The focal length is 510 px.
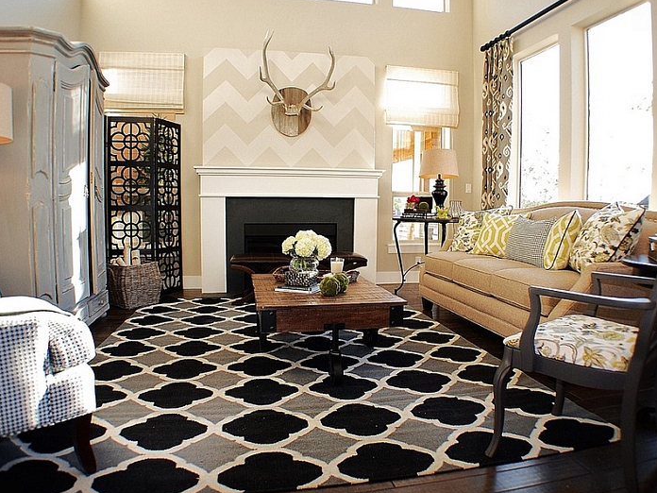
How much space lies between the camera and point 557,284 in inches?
115

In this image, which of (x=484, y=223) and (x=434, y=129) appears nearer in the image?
(x=484, y=223)

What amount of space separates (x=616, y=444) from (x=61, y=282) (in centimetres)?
306

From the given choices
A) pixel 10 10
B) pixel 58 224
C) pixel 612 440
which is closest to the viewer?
pixel 612 440

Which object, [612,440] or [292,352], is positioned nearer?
[612,440]

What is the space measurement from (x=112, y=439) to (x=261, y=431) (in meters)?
0.60

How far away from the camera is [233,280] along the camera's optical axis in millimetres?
5453

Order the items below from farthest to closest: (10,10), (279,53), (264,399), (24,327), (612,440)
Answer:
(279,53) → (10,10) → (264,399) → (612,440) → (24,327)

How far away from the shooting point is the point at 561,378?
1885 millimetres

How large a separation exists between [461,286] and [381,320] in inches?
48.8

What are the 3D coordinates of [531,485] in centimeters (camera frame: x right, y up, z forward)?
(70, -82, 174)

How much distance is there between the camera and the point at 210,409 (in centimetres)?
238

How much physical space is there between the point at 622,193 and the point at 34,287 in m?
4.25

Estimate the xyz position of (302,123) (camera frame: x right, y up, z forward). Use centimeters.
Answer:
(-29, 137, 561)

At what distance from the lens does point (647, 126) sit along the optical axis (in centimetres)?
380

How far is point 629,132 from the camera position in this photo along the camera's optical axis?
399 cm

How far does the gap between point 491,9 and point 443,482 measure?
17.9 ft

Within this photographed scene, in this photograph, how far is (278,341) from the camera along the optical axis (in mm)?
3529

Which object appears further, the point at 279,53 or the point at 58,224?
the point at 279,53

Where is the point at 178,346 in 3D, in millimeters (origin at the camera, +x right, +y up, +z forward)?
(-1011, -673, 3422)

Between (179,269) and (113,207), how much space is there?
98cm

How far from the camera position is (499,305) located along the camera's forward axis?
3285 mm

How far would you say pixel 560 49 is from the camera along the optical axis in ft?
15.2
